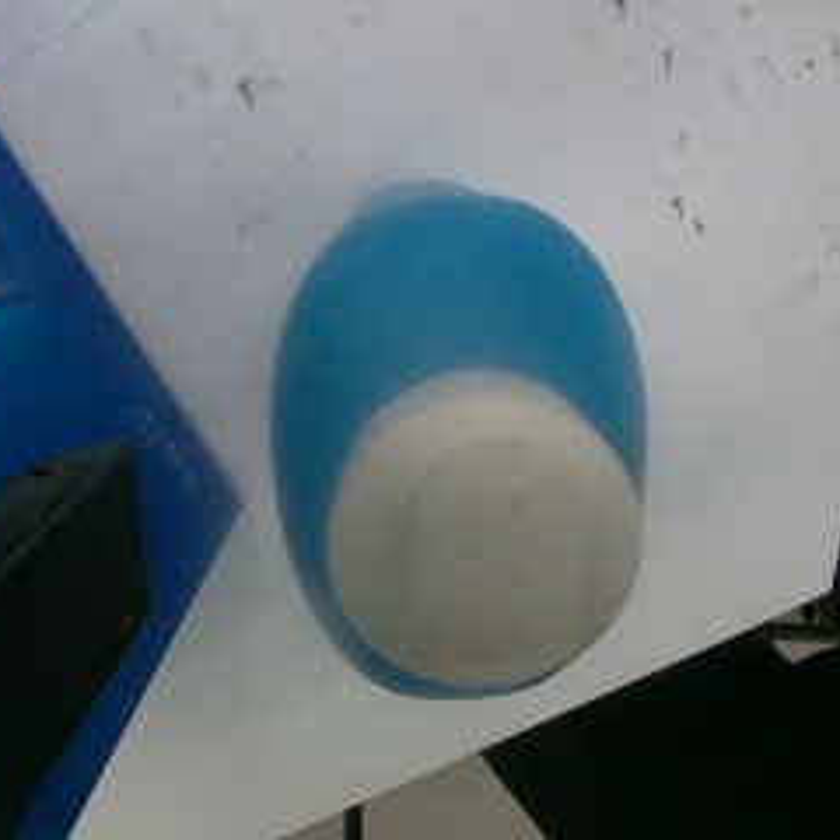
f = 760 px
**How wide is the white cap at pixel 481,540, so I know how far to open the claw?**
30 millimeters.

